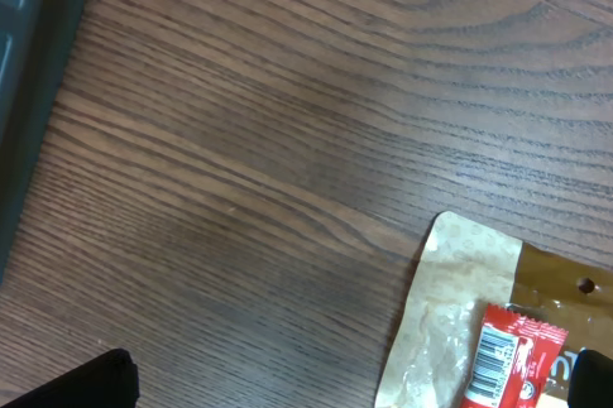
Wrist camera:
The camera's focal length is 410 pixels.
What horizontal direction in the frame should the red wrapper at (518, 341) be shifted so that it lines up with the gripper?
Left.
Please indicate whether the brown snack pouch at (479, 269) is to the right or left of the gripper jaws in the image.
Right.
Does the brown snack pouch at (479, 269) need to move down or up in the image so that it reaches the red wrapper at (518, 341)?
Down.
